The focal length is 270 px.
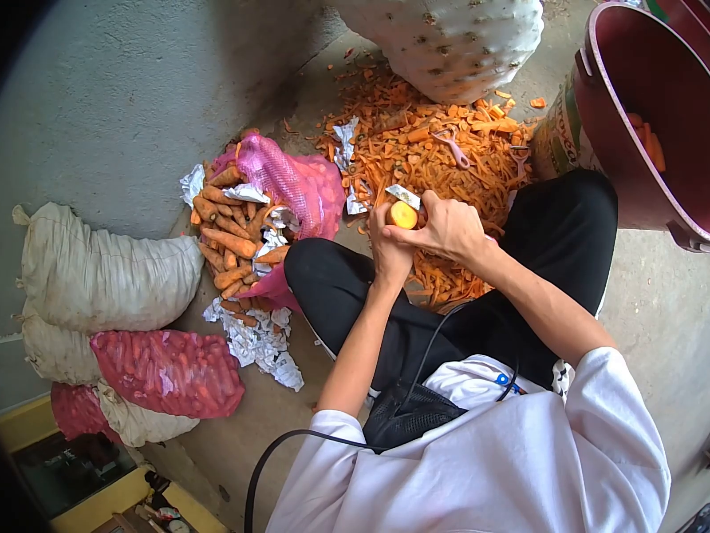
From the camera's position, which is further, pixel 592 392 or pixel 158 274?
pixel 158 274

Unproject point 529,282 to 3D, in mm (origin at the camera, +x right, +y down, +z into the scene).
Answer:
(214, 20, 287)

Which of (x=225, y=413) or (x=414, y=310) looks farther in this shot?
(x=225, y=413)

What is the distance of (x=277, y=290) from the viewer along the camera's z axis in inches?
30.78

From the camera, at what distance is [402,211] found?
1.215ft

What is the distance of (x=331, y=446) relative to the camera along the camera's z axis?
0.285 meters

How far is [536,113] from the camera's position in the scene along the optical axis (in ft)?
1.955

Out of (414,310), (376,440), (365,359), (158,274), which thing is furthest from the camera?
(158,274)

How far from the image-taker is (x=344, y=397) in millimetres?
357

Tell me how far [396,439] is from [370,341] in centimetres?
14.9

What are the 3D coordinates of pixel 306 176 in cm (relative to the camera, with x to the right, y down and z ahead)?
(-12.3, -22.0, 64.1)

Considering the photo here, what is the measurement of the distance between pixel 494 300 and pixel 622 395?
0.231 m

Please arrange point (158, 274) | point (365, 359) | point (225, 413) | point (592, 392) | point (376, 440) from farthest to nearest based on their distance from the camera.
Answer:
1. point (225, 413)
2. point (158, 274)
3. point (365, 359)
4. point (376, 440)
5. point (592, 392)

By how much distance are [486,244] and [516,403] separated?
8.02 inches

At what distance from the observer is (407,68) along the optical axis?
22.40 inches

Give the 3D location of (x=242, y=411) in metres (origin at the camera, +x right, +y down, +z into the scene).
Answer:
(-0.579, 0.714, 1.147)

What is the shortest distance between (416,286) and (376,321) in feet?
1.423

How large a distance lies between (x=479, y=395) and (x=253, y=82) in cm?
112.8

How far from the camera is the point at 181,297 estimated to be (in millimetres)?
928

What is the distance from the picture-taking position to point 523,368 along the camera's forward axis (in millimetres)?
312

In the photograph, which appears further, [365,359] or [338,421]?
[365,359]

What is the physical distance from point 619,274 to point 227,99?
148.6cm

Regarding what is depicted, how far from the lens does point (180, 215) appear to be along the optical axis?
111.7 centimetres
